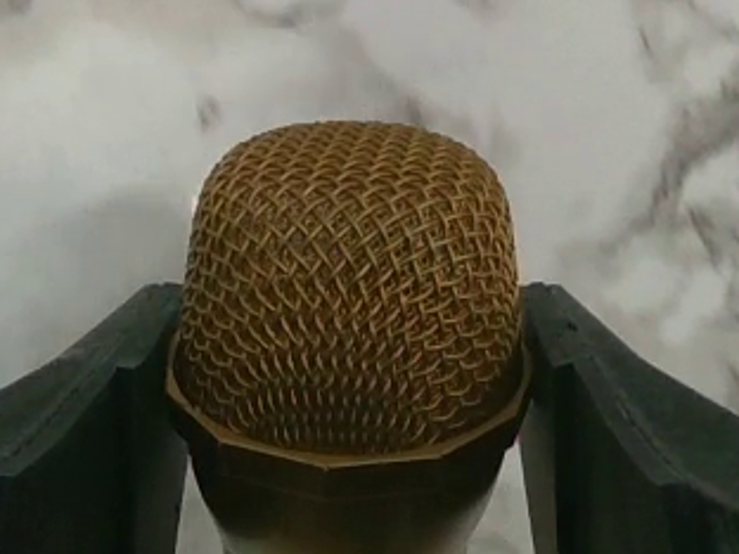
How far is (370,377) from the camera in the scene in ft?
0.353

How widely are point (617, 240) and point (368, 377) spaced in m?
0.162

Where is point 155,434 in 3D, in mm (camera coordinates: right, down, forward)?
(-27, 20, 120)

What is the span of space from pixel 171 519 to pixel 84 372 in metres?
0.035

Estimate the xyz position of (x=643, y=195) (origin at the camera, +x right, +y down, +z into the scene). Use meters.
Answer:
(0.076, -0.023, 0.256)

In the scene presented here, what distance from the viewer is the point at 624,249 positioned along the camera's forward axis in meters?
0.254

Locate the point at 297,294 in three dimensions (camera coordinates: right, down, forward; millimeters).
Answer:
(-8, 2, 109)

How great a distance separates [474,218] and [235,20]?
0.387 feet

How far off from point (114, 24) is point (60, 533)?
14.4 cm

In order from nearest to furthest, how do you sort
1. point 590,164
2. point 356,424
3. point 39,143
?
point 356,424, point 39,143, point 590,164

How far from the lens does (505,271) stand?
0.403 feet

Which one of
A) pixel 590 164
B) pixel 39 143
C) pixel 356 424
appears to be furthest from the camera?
pixel 590 164

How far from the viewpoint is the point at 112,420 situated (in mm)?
103

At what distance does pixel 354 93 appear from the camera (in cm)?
22.6

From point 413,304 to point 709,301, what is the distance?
180 mm

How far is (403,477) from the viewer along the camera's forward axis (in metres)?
0.109

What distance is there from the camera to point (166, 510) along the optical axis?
0.128 m

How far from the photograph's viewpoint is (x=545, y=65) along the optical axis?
0.802 ft

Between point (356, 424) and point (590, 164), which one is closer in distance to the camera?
point (356, 424)

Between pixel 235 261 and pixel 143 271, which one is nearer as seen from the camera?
pixel 235 261

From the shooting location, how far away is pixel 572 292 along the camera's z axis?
24.9 centimetres

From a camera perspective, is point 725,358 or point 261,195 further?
point 725,358

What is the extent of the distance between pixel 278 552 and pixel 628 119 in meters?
0.179
